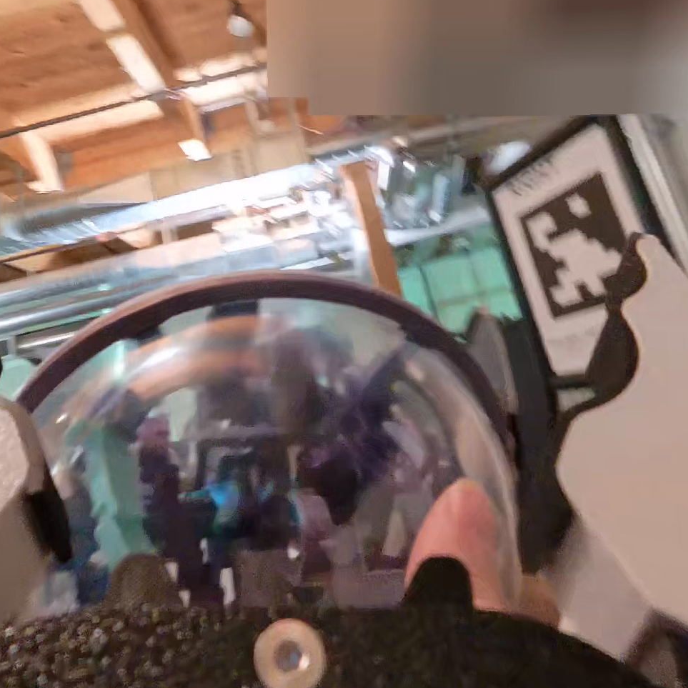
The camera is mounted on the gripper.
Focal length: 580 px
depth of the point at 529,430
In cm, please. That's 118.2 cm.
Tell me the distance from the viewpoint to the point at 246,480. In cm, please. 15.1 cm from the camera.
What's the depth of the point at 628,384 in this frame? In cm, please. The point at 628,384 sits about 8.9 cm away.
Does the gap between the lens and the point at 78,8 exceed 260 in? nope
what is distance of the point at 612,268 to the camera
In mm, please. 689 mm from the camera.
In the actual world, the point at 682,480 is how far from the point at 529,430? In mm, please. My estimate is 1155 mm.
